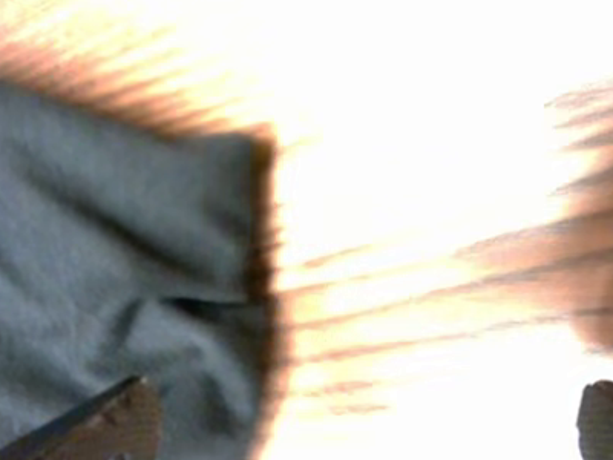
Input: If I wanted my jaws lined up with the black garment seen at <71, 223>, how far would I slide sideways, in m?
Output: 0.093 m left.
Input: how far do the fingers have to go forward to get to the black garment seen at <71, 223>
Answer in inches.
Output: Approx. 2.7 in.
